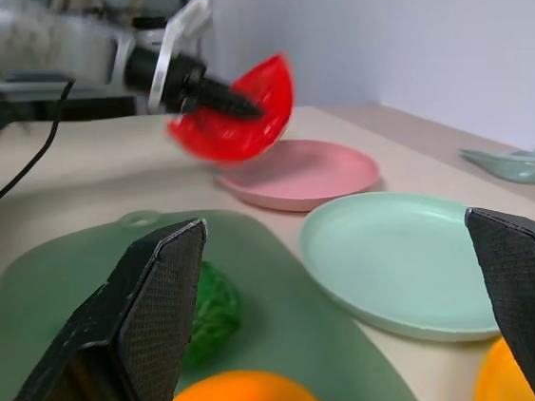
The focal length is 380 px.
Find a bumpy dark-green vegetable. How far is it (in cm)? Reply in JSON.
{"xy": [219, 303], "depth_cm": 19.8}
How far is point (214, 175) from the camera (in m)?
0.469
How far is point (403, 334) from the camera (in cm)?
23.3
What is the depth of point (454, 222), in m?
0.354
